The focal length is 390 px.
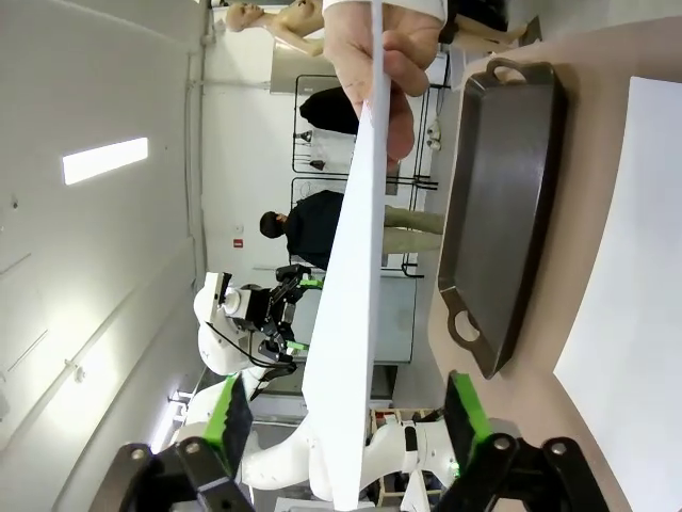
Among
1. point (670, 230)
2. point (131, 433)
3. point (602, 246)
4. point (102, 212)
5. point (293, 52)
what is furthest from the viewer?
point (293, 52)

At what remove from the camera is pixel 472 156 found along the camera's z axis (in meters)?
0.597

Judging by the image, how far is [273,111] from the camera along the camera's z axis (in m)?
3.688

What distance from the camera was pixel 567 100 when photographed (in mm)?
325

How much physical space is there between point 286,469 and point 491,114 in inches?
33.31

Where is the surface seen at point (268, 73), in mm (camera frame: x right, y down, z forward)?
(-768, -1965, 3527)

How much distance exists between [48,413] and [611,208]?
270.5cm

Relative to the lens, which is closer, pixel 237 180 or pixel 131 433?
pixel 131 433

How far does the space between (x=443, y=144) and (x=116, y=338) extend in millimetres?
3394

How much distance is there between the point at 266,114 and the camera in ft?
12.154

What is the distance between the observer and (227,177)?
4.022m

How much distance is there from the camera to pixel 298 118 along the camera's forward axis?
12.186 feet

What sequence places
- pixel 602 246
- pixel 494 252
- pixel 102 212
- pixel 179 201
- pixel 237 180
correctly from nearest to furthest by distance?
1. pixel 602 246
2. pixel 494 252
3. pixel 102 212
4. pixel 179 201
5. pixel 237 180

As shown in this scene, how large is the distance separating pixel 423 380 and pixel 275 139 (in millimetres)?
2949

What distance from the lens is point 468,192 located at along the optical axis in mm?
623

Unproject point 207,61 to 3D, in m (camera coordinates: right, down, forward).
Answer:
(-1.442, -2.168, 3.496)

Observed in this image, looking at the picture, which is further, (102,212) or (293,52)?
(293,52)

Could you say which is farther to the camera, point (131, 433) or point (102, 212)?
point (131, 433)

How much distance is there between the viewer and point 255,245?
437.0cm

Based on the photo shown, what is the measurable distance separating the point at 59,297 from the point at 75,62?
1.527 m

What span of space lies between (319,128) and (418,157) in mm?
1071

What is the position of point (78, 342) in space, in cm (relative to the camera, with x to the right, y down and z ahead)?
(-181.7, 52.3, 216.2)

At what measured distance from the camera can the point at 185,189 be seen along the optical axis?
3842 mm
